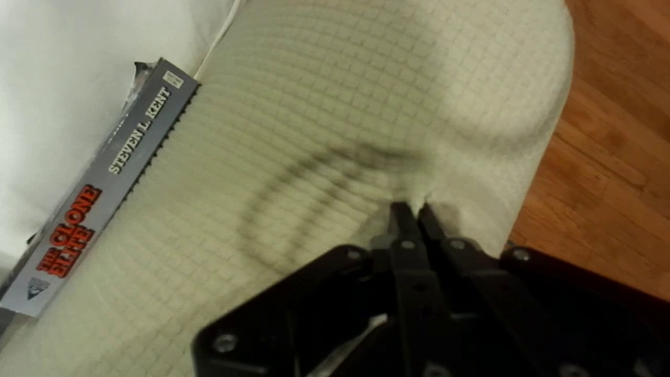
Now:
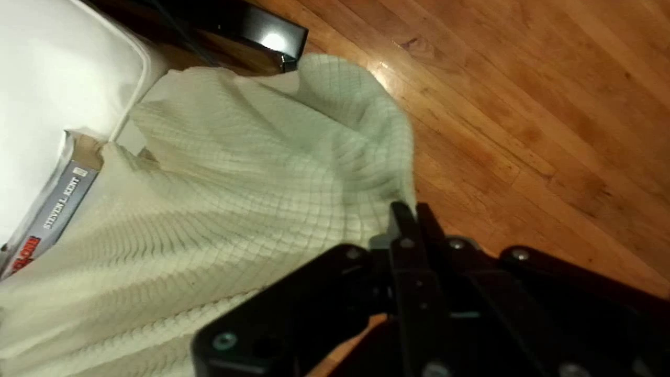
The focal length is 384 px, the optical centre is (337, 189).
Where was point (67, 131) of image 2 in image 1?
[138, 64]
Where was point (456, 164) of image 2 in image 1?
[538, 175]
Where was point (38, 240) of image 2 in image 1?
[101, 195]
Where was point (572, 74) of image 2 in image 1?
[646, 73]
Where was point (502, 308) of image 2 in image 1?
on the gripper
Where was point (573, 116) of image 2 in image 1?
[655, 118]
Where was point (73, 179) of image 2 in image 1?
[162, 91]
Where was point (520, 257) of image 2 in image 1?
on the gripper
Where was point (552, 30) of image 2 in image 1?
[618, 28]
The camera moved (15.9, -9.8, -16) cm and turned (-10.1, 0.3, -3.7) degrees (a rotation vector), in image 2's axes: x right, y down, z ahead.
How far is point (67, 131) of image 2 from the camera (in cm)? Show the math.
Same point in image 1: (138, 64)
Lens distortion: small
With the camera's turn undone = (138, 64) rotated by (10.1, -0.3, 3.7) degrees = (131, -31)
Disparity in y = -31 − 131 = -162 px
Pixels from centre = -31 − 189 = -220 px
Depth = (focal length × move down − pixels from centre × move ahead) ÷ disparity = (384 × (-9.8) − (-220) × (-16)) ÷ (-162) = (-3763.2 − 3520) ÷ (-162) = -7283.2 ÷ (-162) = 45.0 cm
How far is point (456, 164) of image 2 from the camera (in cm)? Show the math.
Same point in image 1: (538, 175)
Lens distortion: small
With the camera's turn undone = (538, 175) rotated by (10.1, -0.3, 3.7) degrees = (542, 120)
Disparity in x = 542 − 456 = 86 px
Pixels from centre = 542 − 337 = 205 px
Depth = (focal length × move right − pixels from centre × move ahead) ÷ disparity = (384 × 15.9 − 205 × (-16)) ÷ 86 = (6105.6 − (-3280)) ÷ 86 = 9385.6 ÷ 86 = 109.1 cm
